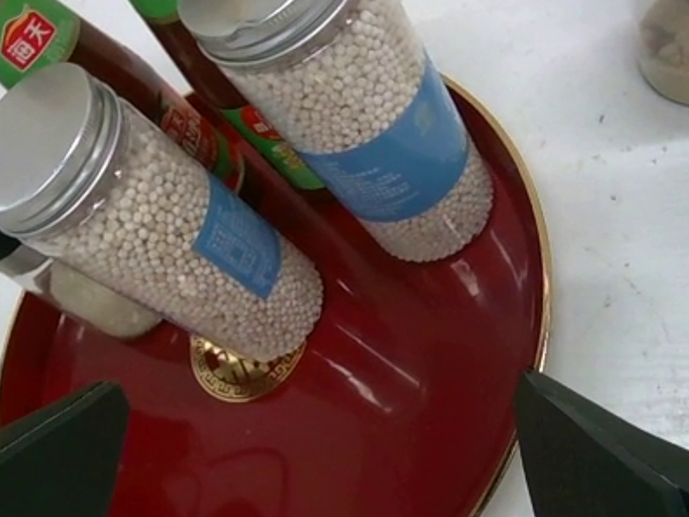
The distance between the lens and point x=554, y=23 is 33.7cm.
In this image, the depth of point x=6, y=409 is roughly 36.6cm.
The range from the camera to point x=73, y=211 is 21.2cm.
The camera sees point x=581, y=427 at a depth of 10.6cm.
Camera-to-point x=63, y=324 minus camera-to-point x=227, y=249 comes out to 14.1cm.
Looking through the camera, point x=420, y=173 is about 25.2cm away.
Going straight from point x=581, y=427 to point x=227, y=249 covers 17.7cm.
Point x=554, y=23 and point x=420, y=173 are 13.9cm apart.
